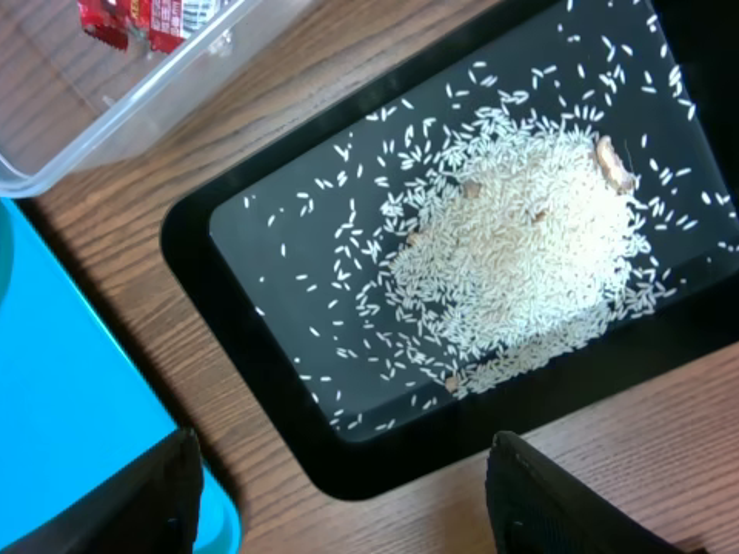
end effector to the black tray near (357, 463) axial: 6.0 inches
the black tray near (357, 463) lateral position vs fingertips: right by 0.3 inches
wrist frame vert delta from the gripper axis to the black tray near (357, 463): down by 6.1 inches
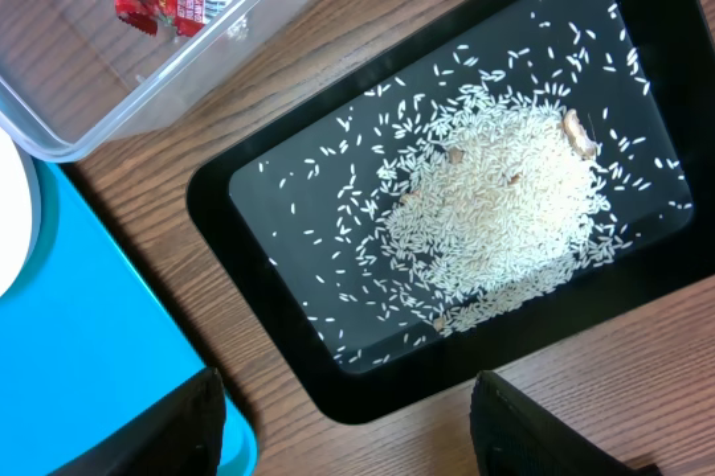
end effector to the black tray near (701, 238) axial: 6.4 inches
the black tray near (701, 238) lateral position vs fingertips: right by 8.4 inches
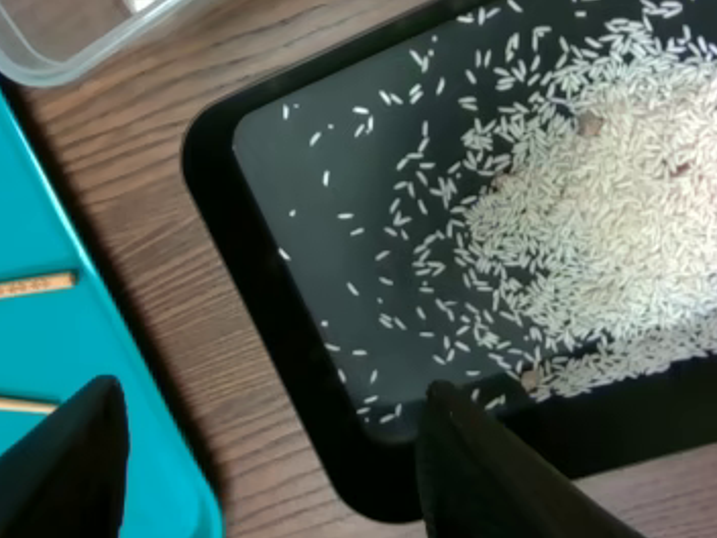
end effector to the wooden chopstick near (19, 288) axial: 7.7 inches
the wooden chopstick near (19, 288) lateral position vs fingertips: left by 4.8 inches
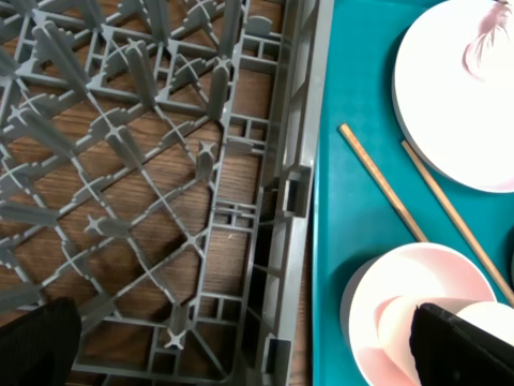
end effector to the wooden chopstick near (444, 202) axial: 8.1 inches
the teal tray near (359, 229) lateral position vs fingertips: right by 3.8 inches
